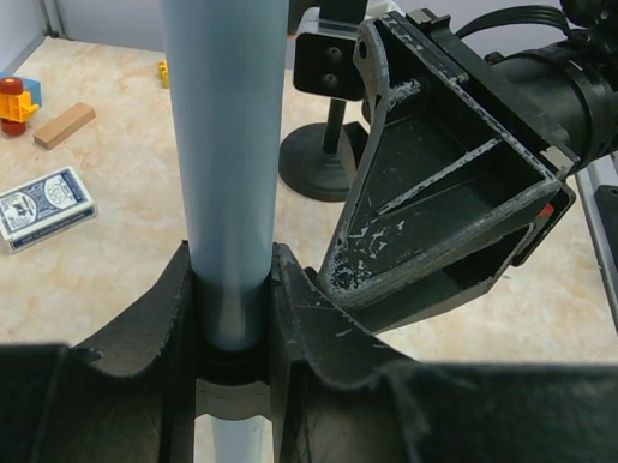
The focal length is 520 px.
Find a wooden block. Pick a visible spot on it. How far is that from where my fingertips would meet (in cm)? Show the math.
Where the fingertips would meet: pixel (236, 256), depth ≈ 14.9 cm
Wooden block: pixel (57, 131), depth ≈ 60.4 cm
Ahead = object depth - fingertip depth = 60.4 - 14.9 = 45.5 cm
Right of the fingertips ≈ -20.9 cm
Down from the fingertips ≈ -8.6 cm
Distance = √(ahead² + right² + down²) = √(45.5² + (-20.9)² + (-8.6)²) = 50.8 cm
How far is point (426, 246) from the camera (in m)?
0.165
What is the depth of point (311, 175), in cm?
54.5
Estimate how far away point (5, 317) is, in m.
0.449
